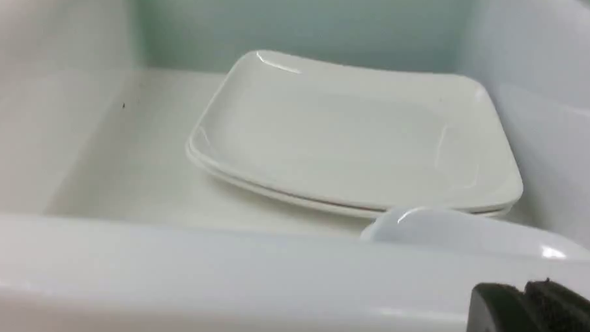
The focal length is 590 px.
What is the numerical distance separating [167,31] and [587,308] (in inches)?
21.47

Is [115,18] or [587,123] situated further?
[115,18]

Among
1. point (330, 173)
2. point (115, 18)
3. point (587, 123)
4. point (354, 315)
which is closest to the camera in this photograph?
point (354, 315)

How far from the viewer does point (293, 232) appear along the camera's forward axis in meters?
0.39

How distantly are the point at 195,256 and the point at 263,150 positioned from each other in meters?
0.32

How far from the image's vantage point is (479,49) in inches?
22.33

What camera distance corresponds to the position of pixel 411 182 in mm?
438

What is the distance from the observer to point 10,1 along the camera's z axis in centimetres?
34.9

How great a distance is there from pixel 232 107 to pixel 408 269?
37.4cm

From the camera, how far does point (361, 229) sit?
0.39m

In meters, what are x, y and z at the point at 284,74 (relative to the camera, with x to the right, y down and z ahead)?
(-0.010, -0.087, 0.560)

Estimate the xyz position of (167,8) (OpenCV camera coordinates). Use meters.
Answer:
(-0.125, -0.156, 0.584)

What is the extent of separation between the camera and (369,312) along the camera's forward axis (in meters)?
0.13

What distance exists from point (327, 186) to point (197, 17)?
0.857ft

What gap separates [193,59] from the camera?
1.998ft

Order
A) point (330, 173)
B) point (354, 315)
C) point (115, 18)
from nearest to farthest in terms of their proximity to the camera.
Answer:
point (354, 315) < point (330, 173) < point (115, 18)

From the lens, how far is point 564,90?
40.9cm

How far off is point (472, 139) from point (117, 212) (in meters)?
0.29

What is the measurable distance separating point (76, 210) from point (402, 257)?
299 mm

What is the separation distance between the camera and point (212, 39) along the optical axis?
599 mm

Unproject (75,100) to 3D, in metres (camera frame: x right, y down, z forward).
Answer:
(-0.166, -0.049, 0.447)

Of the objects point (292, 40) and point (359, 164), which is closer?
point (359, 164)

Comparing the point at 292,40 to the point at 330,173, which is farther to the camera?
the point at 292,40
